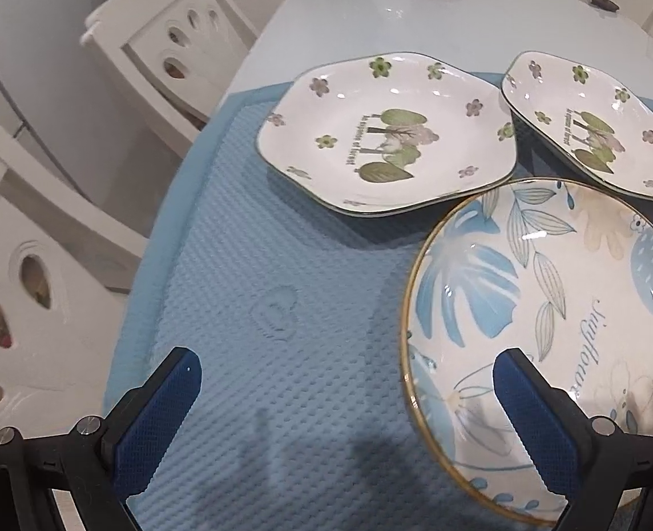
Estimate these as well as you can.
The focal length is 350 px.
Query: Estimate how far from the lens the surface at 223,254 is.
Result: ~236 mm
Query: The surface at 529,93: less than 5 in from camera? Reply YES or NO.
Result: NO
